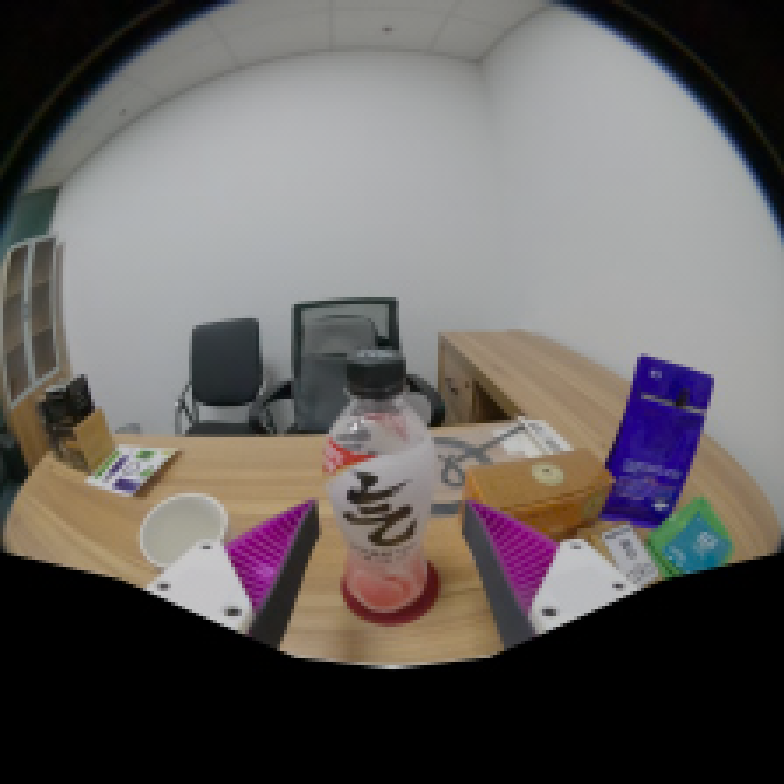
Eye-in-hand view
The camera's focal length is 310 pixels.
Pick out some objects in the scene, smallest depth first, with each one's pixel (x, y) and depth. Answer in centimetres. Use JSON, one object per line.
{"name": "plastic bottle", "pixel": [379, 453], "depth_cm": 14.7}
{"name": "red round coaster", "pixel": [418, 607], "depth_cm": 21.0}
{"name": "white bowl", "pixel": [176, 523], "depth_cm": 21.0}
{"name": "brown cardboard box", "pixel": [558, 495], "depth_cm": 23.3}
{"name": "black office chair", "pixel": [327, 334], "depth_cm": 103.6}
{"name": "black office chair", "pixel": [225, 362], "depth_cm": 121.7}

